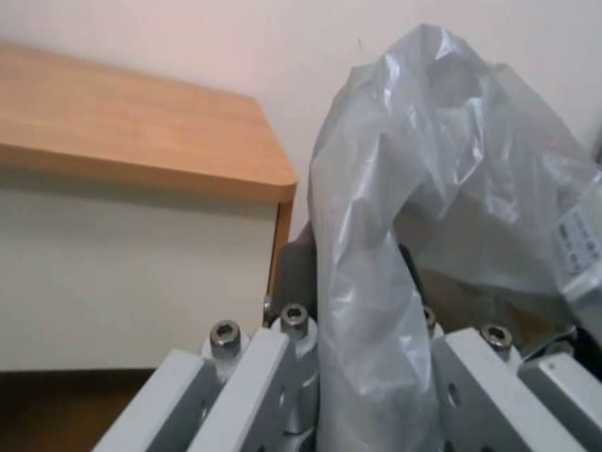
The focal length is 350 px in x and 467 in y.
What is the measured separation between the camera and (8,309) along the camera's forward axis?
0.275 m

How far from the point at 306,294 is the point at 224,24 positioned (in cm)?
51.5

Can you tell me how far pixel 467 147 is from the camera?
12.0 centimetres

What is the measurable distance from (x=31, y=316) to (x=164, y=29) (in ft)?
1.219

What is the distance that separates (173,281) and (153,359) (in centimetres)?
6.7

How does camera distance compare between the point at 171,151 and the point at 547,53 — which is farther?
the point at 547,53

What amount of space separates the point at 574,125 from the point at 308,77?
0.646 meters

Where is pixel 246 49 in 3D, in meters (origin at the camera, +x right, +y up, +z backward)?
(-0.090, 0.216, -0.559)

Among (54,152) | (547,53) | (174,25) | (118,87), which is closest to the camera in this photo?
(54,152)

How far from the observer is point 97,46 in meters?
0.511

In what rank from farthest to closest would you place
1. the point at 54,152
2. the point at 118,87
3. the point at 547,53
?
1. the point at 547,53
2. the point at 118,87
3. the point at 54,152

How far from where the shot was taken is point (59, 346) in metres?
0.296

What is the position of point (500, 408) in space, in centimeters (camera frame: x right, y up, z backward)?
(4.0, -2.8, -6.7)

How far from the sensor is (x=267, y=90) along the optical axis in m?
0.586

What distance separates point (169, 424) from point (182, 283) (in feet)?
0.813

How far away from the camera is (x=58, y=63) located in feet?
1.485

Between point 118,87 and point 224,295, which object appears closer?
point 224,295

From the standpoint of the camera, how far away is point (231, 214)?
29.5cm

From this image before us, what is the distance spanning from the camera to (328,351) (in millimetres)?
94

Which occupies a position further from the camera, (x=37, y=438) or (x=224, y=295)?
(x=37, y=438)

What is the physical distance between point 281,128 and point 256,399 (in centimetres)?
56.2

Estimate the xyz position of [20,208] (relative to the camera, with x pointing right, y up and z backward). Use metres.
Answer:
(-0.208, 0.010, -0.254)

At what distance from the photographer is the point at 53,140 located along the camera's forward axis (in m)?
0.248
